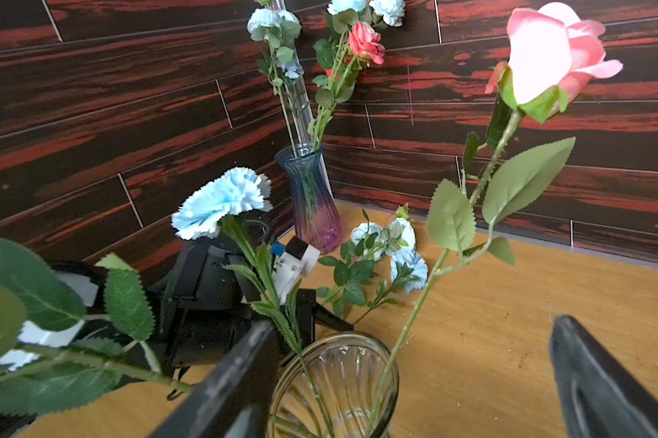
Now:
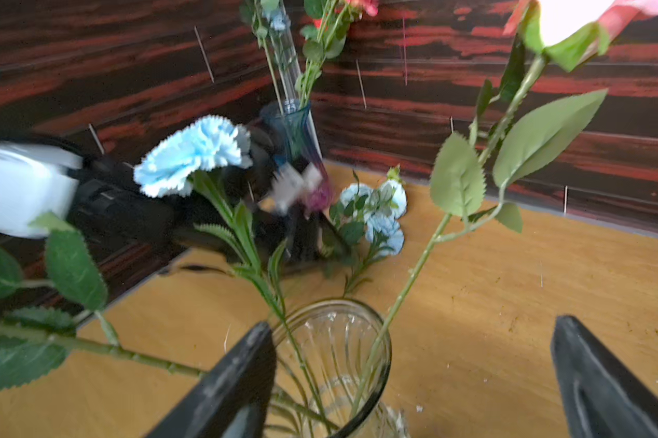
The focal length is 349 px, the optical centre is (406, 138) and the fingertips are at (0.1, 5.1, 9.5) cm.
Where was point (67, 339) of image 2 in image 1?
[119, 365]
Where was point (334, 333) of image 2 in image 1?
[345, 366]
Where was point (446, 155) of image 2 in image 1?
[439, 197]
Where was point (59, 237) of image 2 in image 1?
[118, 276]
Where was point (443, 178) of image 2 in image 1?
[438, 217]
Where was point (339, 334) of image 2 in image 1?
[351, 367]
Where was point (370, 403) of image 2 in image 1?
[379, 429]
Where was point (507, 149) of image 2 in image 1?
[493, 190]
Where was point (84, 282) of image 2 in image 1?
[135, 315]
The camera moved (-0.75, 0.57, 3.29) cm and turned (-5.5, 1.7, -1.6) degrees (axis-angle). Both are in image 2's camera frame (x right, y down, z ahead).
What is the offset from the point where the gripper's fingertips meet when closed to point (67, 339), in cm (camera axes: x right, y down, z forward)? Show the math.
In image 1: (119, 365)
Lens distortion: small
Corrected for the turn = (119, 365) rotated by (5.5, -1.7, 1.6) degrees = (112, 317)
Parallax in x = 112 - 67 = 45 px
Pixels from centre = 112 - 406 = -294 px
Depth = (focal length · move right - pixels from centre · move ahead) / parallax = (349 · (-0.75) - (-294) · 3.29) / 45 = (-261.75 - (-967.26)) / 45 = 705.51 / 45 = 15.7 cm
Right of the camera ≈ -15.3 cm
Down from the camera ≈ 8.5 cm
Offset = (right, down, depth) - fingertips = (-15.3, 8.5, 15.7) - (0.1, 5.1, 9.5) = (-15.4, 3.4, 6.2) cm
Between the fingers? no
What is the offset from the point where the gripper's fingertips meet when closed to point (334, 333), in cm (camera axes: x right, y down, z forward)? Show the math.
In image 1: (345, 366)
Lens distortion: small, but non-square pixels can throw off triangulation
Depth ≈ 26.7 cm
Right of the camera ≈ -5.5 cm
Down from the camera ≈ 13.9 cm
Offset = (right, down, depth) - fingertips = (-5.5, 13.9, 26.7) - (0.1, 5.1, 9.5) = (-5.6, 8.8, 17.2) cm
Between the fingers? no
